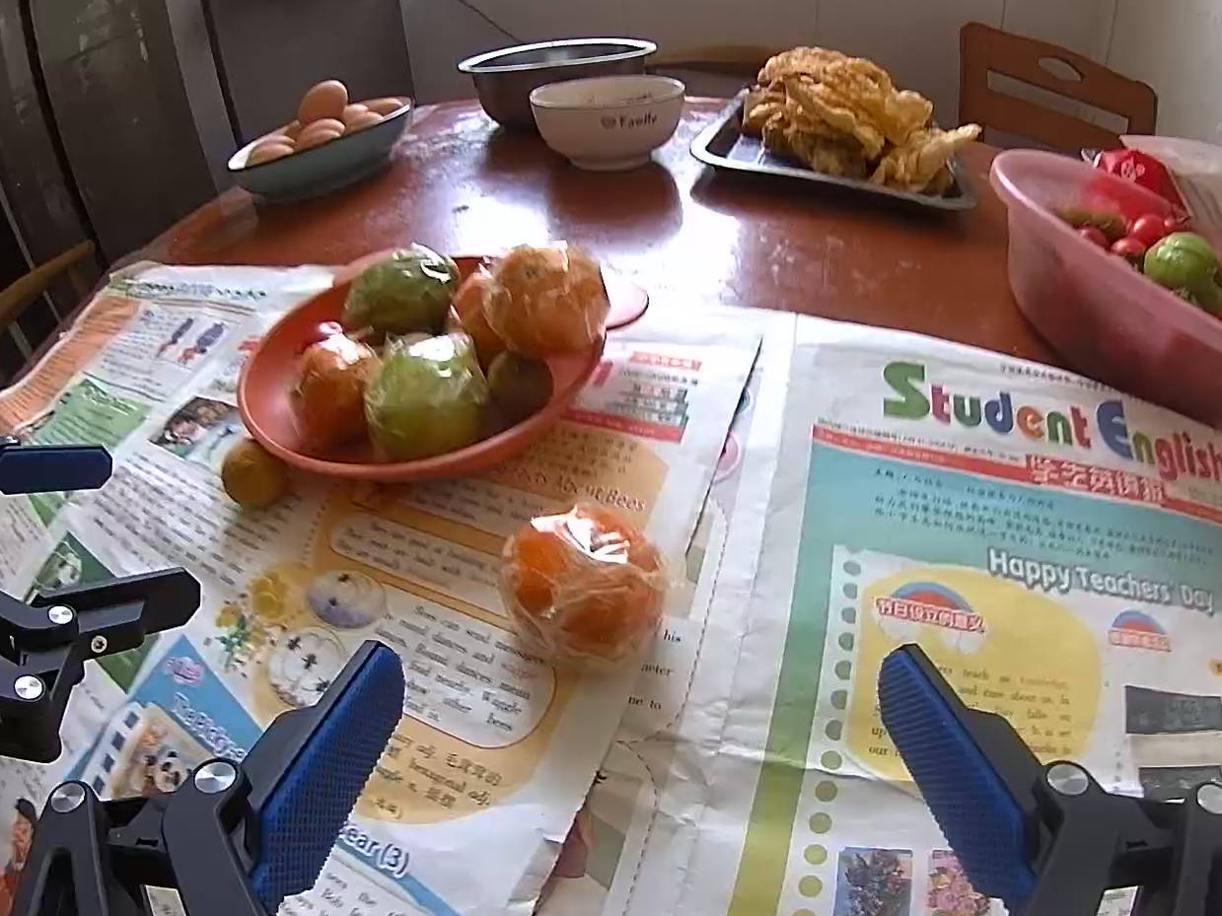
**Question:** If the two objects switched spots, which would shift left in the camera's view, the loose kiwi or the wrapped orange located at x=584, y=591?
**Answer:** The wrapped orange

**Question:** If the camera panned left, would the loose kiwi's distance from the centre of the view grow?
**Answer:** No

